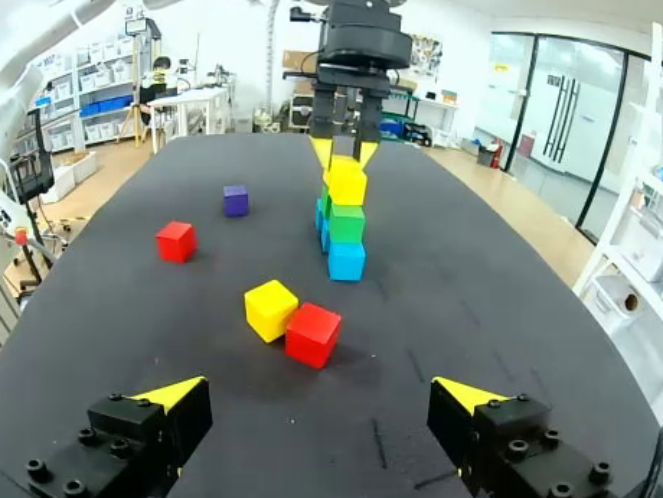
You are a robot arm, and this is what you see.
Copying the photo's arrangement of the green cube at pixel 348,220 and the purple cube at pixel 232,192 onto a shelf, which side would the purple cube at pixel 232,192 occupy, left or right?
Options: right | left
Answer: left
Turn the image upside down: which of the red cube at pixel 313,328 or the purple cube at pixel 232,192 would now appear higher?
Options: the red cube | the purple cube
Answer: the red cube
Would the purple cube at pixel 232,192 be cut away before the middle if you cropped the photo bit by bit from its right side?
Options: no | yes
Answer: no
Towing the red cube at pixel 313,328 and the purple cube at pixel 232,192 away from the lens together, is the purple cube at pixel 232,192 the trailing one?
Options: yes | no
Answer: no
